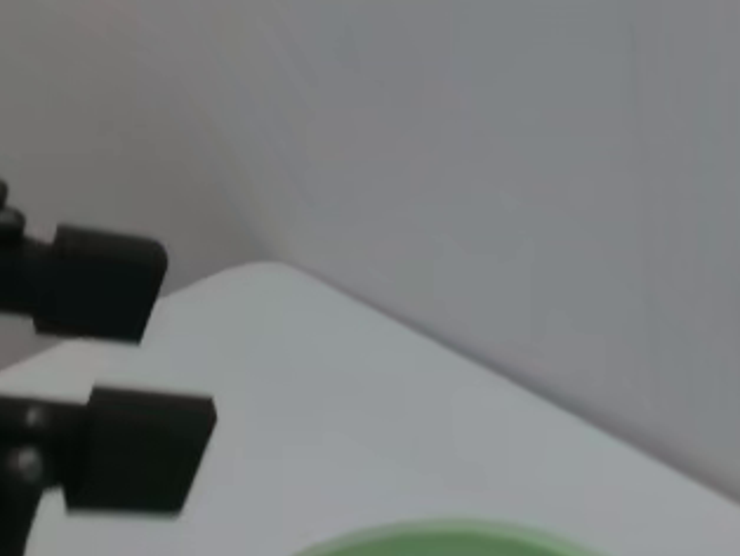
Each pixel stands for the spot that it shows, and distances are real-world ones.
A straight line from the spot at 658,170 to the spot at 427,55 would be 12.1 cm long.
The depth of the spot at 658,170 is 51.2 cm.
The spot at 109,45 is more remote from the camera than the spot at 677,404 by 23.1 cm.
